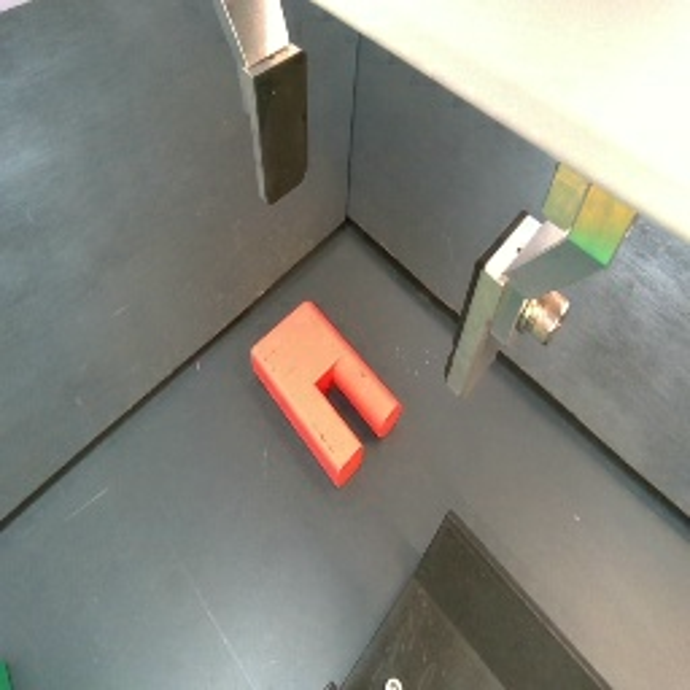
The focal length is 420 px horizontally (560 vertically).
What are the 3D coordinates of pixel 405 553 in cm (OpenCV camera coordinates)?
(4.5, 10.1, 27.4)

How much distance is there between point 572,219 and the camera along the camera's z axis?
97 mm

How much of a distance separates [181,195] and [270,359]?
120 mm

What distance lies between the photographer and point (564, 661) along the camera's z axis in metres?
0.216

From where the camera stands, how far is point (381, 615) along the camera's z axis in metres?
0.258

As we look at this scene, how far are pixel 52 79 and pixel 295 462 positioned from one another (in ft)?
0.843

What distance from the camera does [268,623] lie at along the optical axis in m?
0.256

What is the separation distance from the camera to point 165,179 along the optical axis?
321 mm

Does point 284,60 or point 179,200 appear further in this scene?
point 179,200

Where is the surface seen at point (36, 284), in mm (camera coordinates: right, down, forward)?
(-203, -32, 282)

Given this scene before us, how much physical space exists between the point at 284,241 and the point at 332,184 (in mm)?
66

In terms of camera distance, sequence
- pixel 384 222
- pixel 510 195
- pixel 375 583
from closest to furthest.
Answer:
1. pixel 375 583
2. pixel 510 195
3. pixel 384 222

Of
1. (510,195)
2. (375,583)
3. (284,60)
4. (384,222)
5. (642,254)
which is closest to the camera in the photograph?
(284,60)

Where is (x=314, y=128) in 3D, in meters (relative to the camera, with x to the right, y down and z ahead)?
(-0.021, -0.150, 0.384)

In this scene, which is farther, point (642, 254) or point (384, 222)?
point (384, 222)

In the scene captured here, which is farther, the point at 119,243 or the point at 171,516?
the point at 119,243

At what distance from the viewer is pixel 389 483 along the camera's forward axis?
0.296 meters

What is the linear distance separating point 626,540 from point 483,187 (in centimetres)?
21.7

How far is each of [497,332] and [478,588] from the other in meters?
0.160

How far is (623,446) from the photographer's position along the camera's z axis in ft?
0.957

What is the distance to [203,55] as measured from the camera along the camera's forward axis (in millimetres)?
331

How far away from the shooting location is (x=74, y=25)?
0.944ft

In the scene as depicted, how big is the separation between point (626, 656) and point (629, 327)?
0.157m
